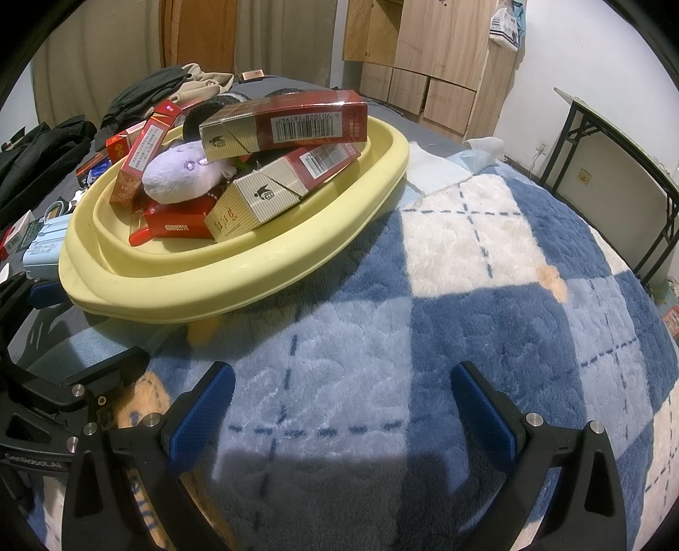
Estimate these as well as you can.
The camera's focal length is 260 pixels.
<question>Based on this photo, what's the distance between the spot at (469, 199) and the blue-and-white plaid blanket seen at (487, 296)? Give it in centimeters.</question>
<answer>10 cm</answer>
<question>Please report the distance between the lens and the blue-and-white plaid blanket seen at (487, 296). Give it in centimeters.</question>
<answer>14 cm</answer>
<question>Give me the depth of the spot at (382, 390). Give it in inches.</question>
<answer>4 in</answer>
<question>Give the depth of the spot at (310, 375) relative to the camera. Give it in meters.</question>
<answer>0.12 m</answer>
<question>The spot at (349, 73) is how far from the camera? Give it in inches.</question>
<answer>71 in</answer>
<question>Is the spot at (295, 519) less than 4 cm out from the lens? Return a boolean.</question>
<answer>false</answer>
